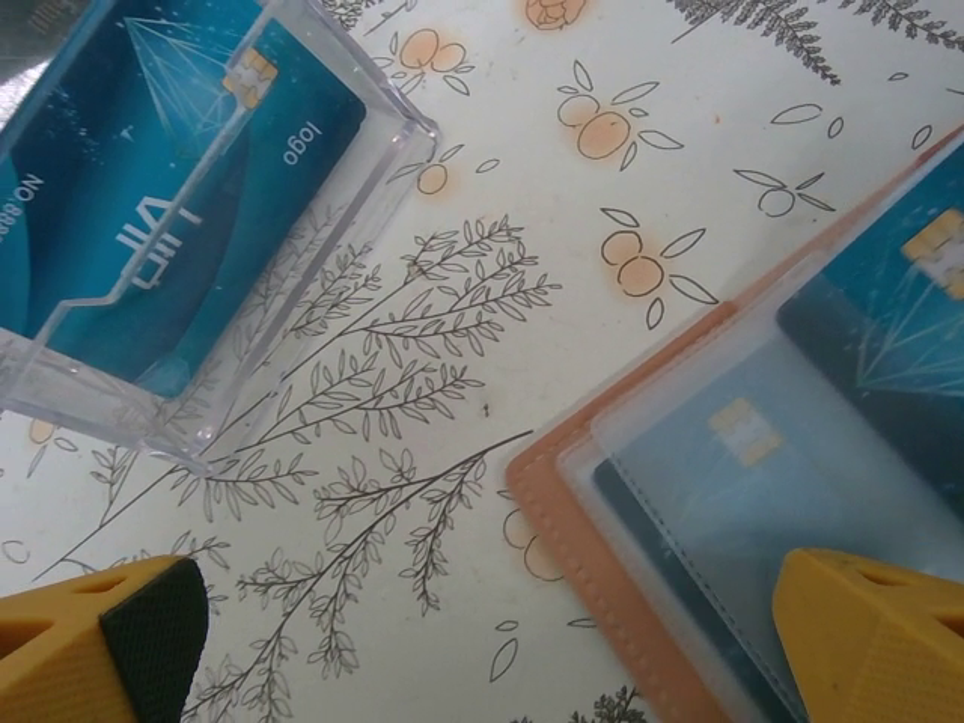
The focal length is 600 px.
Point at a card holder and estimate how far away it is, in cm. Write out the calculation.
Location: (725, 458)
Edge pixels: (720, 305), (910, 567)
Size in pixels = √((910 - 720)² + (567 - 305)²) = 324 px
Physical size ≈ 5.5 cm
Depth = focal length · physical size / size in pixels = 600 · 5.5 / 324 = 10.2 cm
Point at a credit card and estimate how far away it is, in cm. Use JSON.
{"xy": [131, 106], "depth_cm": 12.3}
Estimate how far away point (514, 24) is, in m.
0.15
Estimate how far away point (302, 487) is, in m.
0.14
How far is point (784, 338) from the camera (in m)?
0.11
